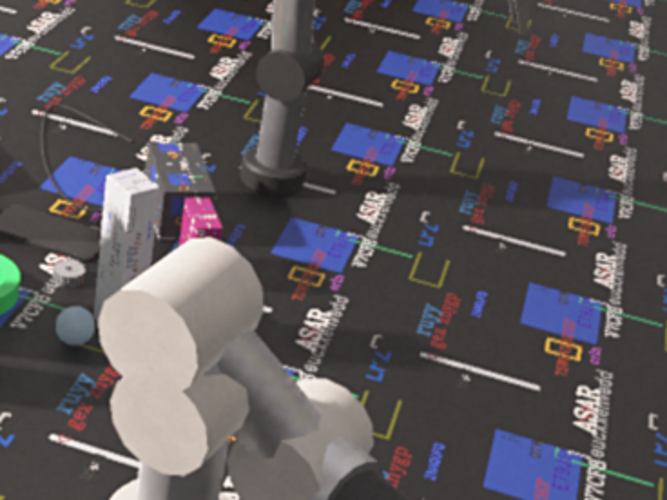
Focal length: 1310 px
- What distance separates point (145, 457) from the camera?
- 1.11 m
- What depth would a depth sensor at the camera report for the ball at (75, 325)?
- 1.42 m
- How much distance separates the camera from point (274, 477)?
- 1.17 m
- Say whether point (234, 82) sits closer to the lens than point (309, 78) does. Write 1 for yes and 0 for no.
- 0
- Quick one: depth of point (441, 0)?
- 2.58 m
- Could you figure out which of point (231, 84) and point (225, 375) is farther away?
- point (231, 84)
